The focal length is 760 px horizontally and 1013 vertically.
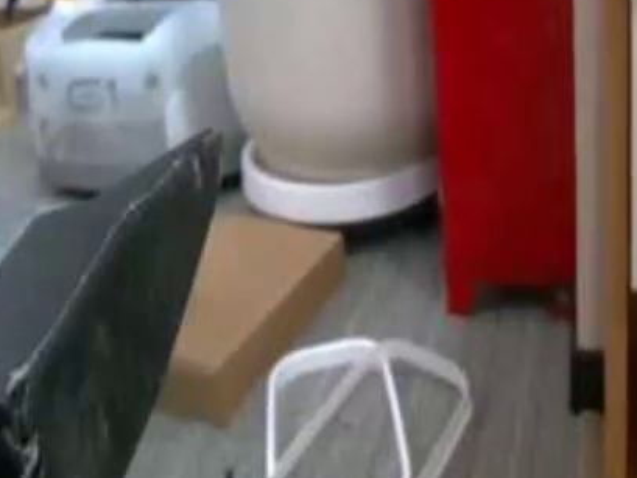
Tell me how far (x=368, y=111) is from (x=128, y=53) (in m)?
0.496

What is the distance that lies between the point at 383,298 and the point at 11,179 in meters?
0.918

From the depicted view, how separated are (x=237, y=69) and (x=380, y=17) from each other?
0.738 feet

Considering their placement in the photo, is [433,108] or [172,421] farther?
[433,108]

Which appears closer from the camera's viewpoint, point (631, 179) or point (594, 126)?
point (631, 179)

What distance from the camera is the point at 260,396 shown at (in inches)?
36.42

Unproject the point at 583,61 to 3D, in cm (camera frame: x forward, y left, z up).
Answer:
(71.5, -25.9, 13.0)

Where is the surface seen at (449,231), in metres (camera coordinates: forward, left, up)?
(0.963, -0.167, 0.008)

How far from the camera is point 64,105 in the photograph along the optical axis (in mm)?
1411

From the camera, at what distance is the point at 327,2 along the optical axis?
100.8 centimetres

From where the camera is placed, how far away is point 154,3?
4.800ft

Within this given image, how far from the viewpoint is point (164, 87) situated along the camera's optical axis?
1336 mm

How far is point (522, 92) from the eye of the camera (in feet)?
2.876

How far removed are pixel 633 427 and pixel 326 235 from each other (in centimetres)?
52.2

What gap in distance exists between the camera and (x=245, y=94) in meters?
1.124

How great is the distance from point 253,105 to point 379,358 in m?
0.357

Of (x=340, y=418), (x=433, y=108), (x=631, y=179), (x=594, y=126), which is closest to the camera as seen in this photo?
(x=631, y=179)

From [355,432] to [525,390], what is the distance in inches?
7.54

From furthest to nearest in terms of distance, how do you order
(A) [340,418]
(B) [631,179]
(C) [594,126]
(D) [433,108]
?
(D) [433,108] → (A) [340,418] → (C) [594,126] → (B) [631,179]

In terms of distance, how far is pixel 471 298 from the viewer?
3.246 feet

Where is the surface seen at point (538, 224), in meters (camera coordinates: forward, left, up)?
(0.937, -0.276, 0.012)

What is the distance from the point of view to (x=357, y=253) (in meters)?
1.165
